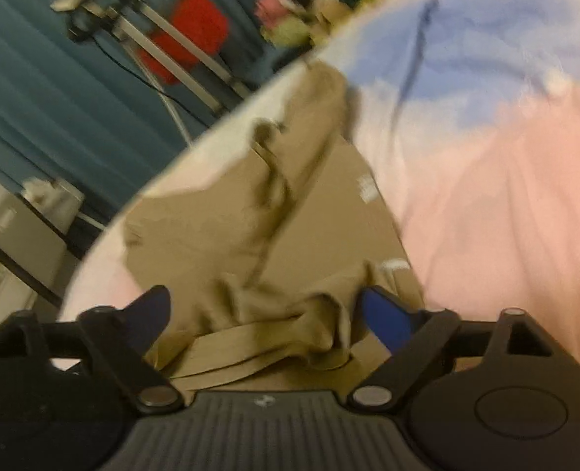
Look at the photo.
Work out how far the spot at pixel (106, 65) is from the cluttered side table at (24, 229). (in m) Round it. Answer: 0.77
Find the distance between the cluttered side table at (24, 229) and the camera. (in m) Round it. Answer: 1.13
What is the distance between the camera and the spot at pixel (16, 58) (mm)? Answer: 1163
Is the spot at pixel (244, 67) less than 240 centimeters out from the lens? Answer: yes
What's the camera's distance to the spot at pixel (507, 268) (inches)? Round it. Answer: 6
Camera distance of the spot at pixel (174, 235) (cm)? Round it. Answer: 32
